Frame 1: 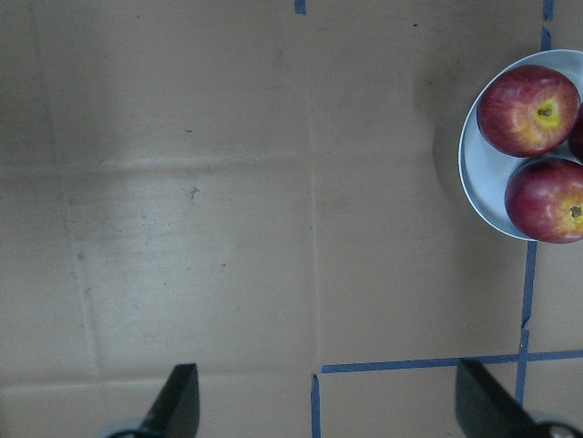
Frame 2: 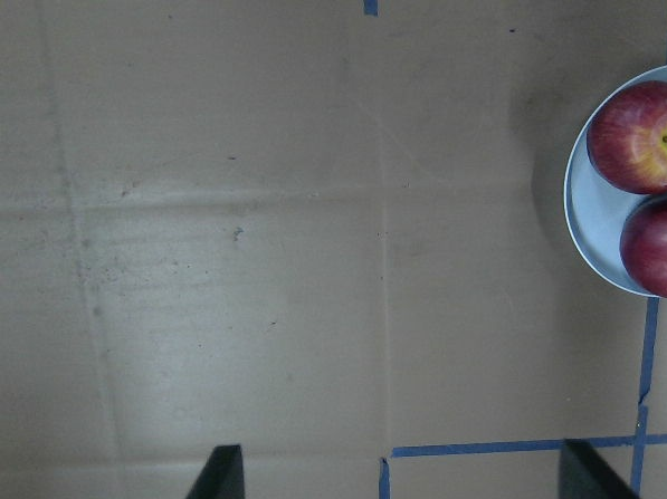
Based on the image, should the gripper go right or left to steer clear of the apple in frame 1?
left
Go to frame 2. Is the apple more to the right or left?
right
